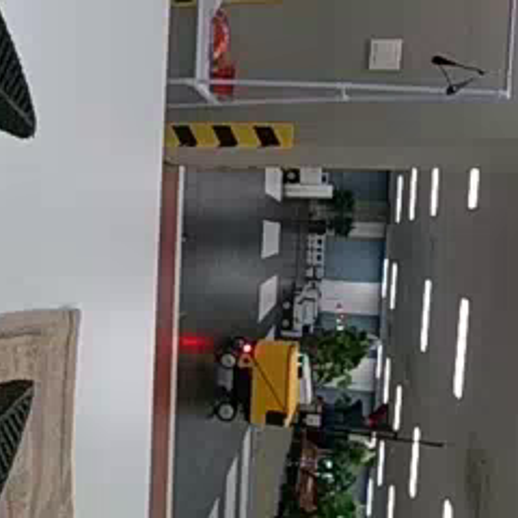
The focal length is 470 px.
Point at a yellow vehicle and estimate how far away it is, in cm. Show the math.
Pixel: (264, 370)
Edges: (260, 424), (266, 340)
Span in pixels = √((266 - 260)² + (424 - 340)²) = 84 px
Actual span ≈ 77.4 cm
Depth = focal length × actual span / span in pixels = 470 × 77.4 / 84 = 433.1 cm
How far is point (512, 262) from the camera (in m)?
4.56
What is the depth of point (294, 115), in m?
2.00
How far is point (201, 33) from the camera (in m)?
1.76
